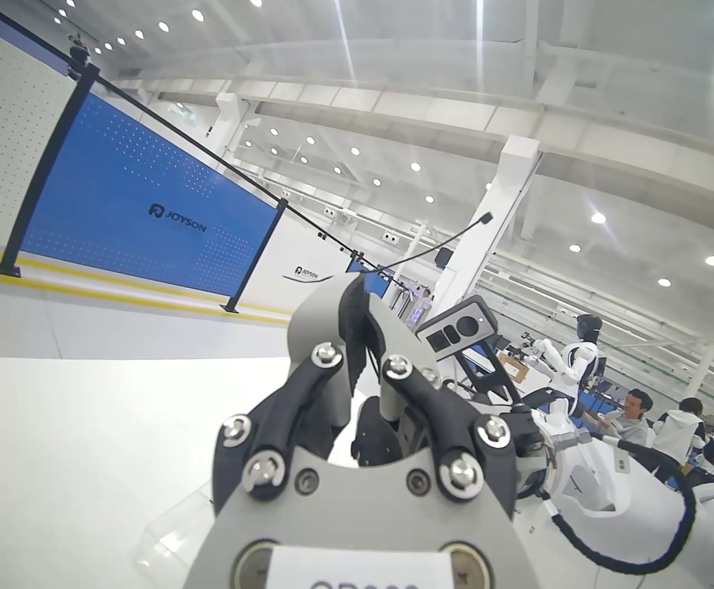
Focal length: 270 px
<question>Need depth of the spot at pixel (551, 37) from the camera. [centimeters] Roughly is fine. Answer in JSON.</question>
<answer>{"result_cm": 274}</answer>
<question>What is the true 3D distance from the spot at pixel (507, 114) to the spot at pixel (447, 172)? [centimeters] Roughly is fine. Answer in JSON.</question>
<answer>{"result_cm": 144}</answer>
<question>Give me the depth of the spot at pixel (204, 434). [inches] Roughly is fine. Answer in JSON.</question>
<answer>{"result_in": 14}</answer>
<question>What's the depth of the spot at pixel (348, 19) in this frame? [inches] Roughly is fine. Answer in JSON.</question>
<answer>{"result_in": 139}</answer>
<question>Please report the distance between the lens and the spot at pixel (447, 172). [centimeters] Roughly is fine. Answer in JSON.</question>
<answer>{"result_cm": 494}</answer>
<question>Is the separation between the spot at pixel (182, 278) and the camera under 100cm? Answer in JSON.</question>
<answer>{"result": false}</answer>
